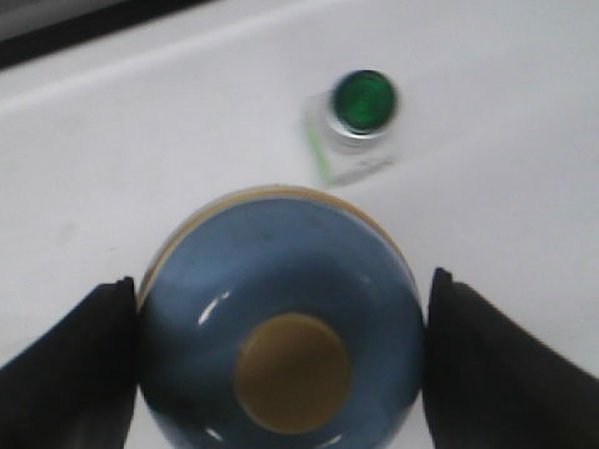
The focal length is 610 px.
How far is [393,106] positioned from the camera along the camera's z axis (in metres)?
0.219

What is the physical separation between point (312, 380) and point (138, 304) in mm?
39

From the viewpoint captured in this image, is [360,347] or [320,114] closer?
[360,347]

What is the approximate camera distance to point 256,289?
0.104 metres

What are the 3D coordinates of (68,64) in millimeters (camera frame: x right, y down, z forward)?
(-112, -78, 292)

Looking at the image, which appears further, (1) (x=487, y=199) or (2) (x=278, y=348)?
(1) (x=487, y=199)

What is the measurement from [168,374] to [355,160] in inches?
6.15

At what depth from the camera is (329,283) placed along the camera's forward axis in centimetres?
10.6

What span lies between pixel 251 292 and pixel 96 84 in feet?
0.730

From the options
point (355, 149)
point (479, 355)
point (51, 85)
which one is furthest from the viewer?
point (51, 85)

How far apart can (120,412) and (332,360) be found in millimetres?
39

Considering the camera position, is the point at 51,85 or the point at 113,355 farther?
the point at 51,85

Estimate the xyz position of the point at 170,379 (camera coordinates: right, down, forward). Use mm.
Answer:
(-22, 27, 108)

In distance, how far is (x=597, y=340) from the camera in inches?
11.43

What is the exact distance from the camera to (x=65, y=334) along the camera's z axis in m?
0.095

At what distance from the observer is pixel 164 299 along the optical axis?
11.0 cm

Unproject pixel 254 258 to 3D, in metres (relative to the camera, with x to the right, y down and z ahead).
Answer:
(-0.008, 0.006, 0.106)

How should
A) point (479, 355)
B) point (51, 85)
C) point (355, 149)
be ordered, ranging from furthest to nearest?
point (51, 85) > point (355, 149) > point (479, 355)

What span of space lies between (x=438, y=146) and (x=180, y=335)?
220 mm

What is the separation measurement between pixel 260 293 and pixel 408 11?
0.246 m

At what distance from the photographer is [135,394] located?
0.119 metres

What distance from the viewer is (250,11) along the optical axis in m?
0.303

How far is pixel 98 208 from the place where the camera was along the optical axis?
282mm
